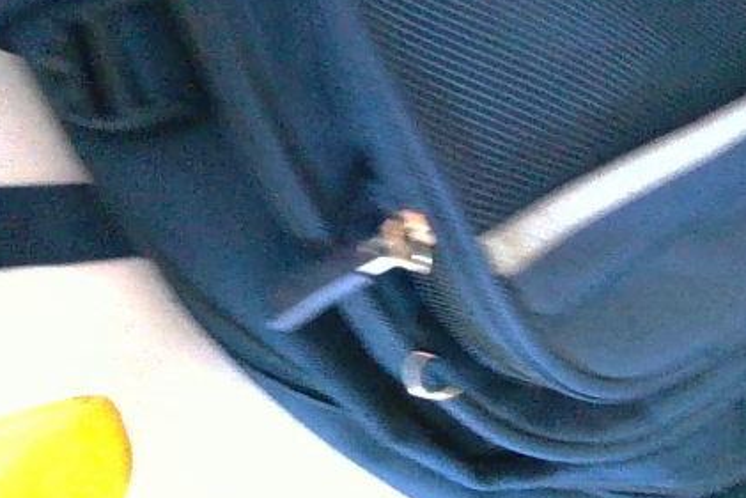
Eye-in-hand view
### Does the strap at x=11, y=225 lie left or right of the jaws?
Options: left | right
left

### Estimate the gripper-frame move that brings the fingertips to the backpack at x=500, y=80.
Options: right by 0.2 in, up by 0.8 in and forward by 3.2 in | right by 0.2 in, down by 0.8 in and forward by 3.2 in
right by 0.2 in, up by 0.8 in and forward by 3.2 in

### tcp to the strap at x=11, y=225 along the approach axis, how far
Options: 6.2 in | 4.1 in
4.1 in

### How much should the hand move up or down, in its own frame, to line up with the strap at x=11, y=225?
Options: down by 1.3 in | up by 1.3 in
down by 1.3 in

